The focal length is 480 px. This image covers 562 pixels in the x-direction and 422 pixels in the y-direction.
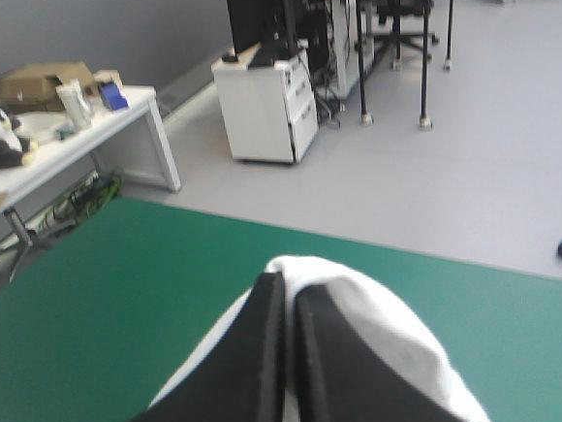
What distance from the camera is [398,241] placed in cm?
202.6

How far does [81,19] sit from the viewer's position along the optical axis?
260.9cm

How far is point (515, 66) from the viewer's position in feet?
10.895

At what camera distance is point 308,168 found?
8.438 feet

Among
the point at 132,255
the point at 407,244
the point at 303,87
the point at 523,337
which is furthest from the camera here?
the point at 303,87

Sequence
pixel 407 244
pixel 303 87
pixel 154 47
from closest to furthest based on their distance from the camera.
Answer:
1. pixel 407 244
2. pixel 303 87
3. pixel 154 47

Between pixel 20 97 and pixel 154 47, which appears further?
pixel 154 47

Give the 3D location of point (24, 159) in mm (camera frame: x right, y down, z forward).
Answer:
(-981, -198, 1837)

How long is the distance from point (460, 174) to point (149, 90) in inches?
61.83

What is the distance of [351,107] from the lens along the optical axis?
3.130m

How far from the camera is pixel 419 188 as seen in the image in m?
2.321

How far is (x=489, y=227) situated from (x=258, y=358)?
2151 mm

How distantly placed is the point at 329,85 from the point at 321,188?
104.3 centimetres

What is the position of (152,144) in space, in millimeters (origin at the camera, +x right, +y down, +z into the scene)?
(-655, -342, 2427)

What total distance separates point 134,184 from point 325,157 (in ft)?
3.505

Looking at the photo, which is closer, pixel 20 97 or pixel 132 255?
pixel 132 255

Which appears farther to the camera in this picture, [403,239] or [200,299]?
[403,239]

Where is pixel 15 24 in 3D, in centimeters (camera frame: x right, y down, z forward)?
(-127.6, -89.7, 227.0)

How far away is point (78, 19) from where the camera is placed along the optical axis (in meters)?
2.596

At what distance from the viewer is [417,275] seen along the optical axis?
0.819 metres

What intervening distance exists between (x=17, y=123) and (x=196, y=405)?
2.131 metres

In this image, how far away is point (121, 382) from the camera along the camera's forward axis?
2.378ft

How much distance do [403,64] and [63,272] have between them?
3255mm
